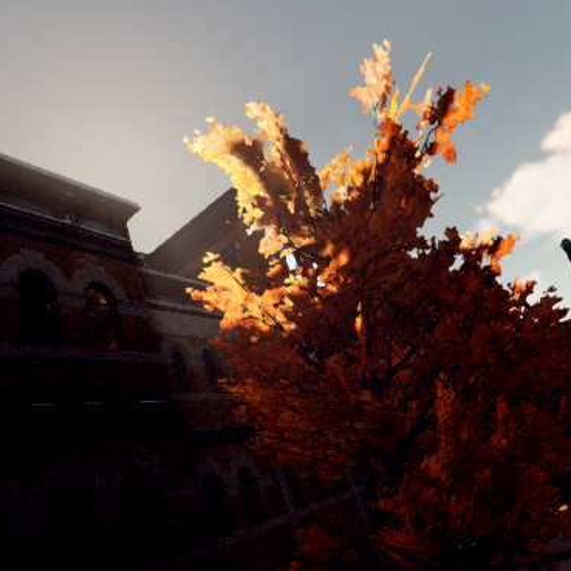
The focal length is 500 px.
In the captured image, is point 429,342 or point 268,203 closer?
point 429,342

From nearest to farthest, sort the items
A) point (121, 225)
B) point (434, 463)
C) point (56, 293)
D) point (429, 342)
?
point (434, 463) → point (56, 293) → point (429, 342) → point (121, 225)

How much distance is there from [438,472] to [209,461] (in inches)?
192

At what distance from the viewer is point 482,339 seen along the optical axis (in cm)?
696

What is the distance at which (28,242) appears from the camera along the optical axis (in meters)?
6.73

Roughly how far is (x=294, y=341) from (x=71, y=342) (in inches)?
118

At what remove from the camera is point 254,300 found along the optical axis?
22.1 feet

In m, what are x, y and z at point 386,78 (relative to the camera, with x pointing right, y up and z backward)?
(1.28, 2.64, -6.54)

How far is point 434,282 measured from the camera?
314 inches

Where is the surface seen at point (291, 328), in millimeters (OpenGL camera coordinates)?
(86, -625, -7065)

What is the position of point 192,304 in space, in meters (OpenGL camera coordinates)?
(-2.21, -0.45, -11.67)

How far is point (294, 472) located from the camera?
455 inches

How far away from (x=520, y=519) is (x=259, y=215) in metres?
6.29

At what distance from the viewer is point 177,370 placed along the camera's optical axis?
10404 millimetres

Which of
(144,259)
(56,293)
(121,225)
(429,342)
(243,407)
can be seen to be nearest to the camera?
(56,293)

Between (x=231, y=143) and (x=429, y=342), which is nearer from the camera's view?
(x=429, y=342)

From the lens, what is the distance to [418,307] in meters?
7.97

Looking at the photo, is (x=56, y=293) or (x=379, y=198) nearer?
(x=56, y=293)

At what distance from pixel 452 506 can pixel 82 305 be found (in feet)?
18.8

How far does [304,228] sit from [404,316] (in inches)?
90.1

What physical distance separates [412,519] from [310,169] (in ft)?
16.4

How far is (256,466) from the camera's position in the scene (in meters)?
10.6

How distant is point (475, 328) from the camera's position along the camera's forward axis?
6964 mm
